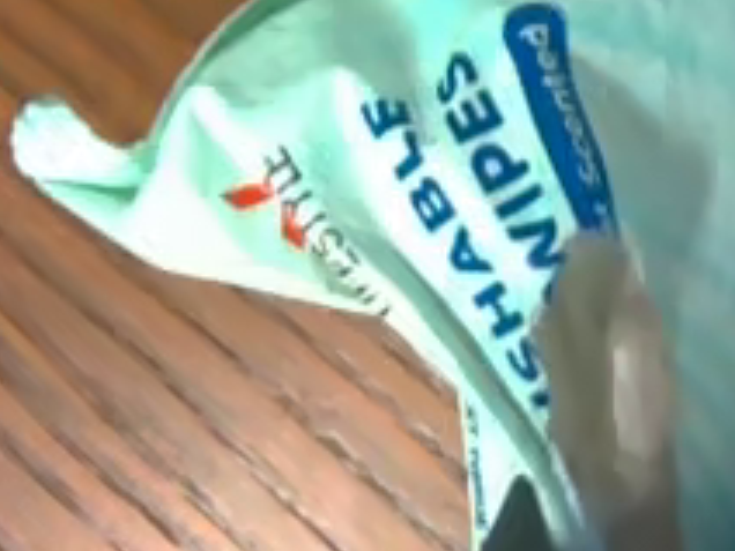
Depth to the spot at <570, 88>, please. [millimetres] Roughly is fine. -> Around 83 millimeters
Report the depth value at the pale green wipes pack @ <559, 192>. [millimetres] Roughly is fine. -> Around 81 millimeters
Estimate depth: the spot at <185, 545>. [millimetres] Roughly is fine. -> Around 132 millimeters
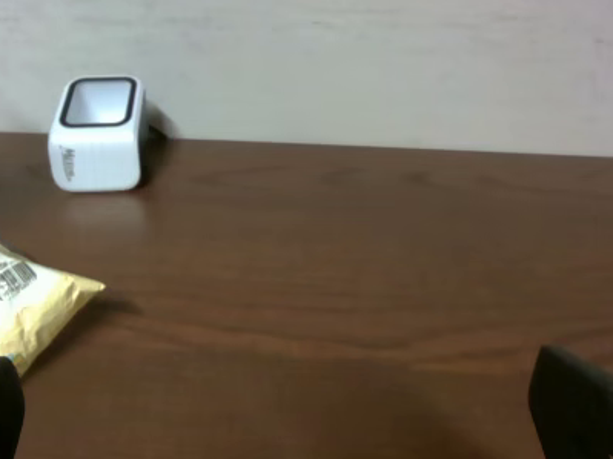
Depth to the scanner @ <99, 134>, please. [millimetres] Roughly is fine. -> Around 458 millimeters
Report the depth value at the spot at <215, 82>. [millimetres] Roughly is fine. -> Around 565 millimeters
Estimate depth: the spot at <274, 260>. [millimetres] Roughly is fine. -> Around 407 millimeters
